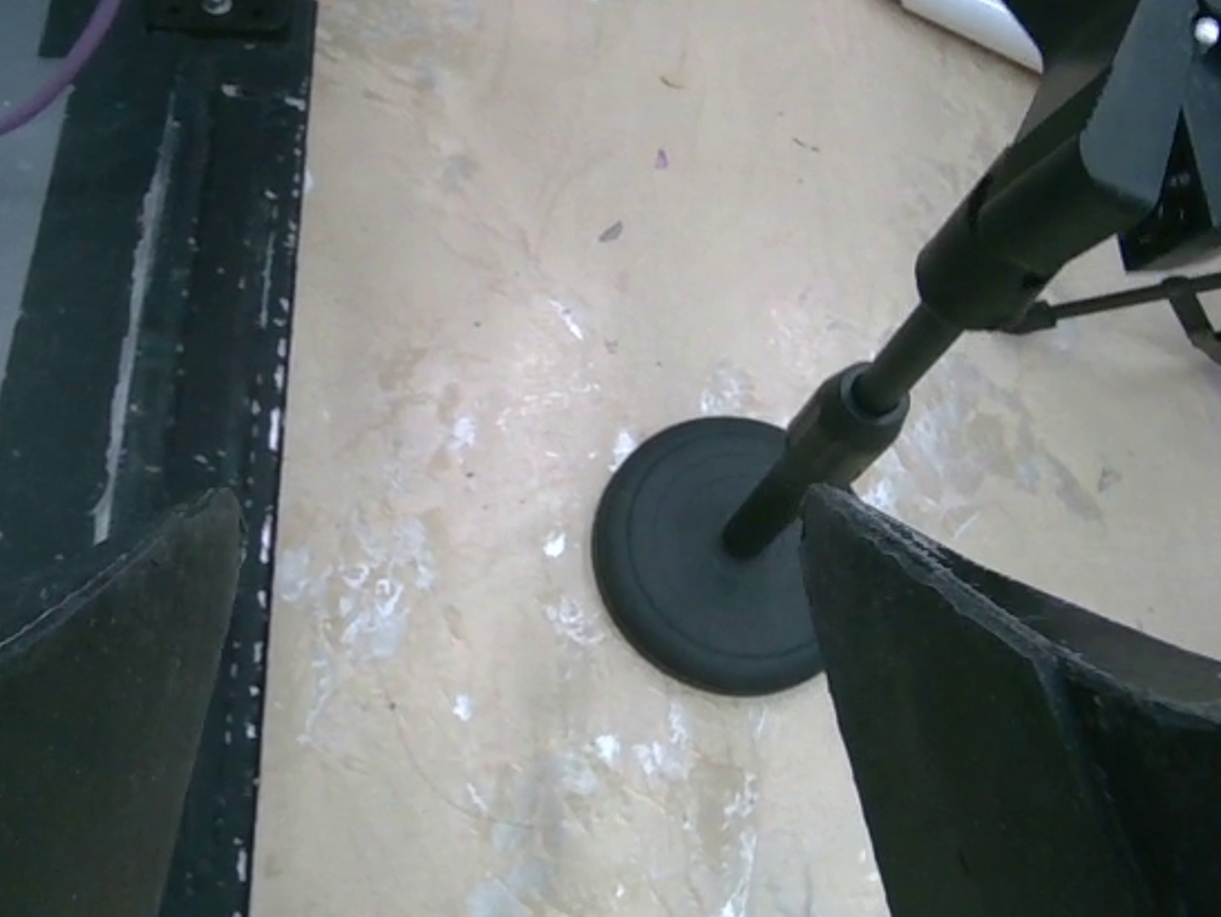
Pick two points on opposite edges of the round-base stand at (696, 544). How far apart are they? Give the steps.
Actual span ≈ 10.4 cm
Opposite edges: (676, 425), (721, 692)
Span in pixels = sqrt((721 - 676)^2 + (692 - 425)^2) = 271 px
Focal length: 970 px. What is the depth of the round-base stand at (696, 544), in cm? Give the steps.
Depth = focal length * actual span / span in pixels = 970 * 10.4 / 271 = 37.2 cm
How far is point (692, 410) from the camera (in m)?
0.41
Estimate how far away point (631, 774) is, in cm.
34.7
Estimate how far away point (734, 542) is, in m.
0.36
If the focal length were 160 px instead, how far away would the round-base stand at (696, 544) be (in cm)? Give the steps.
Depth = focal length * actual span / span in pixels = 160 * 10.4 / 271 = 6.1 cm
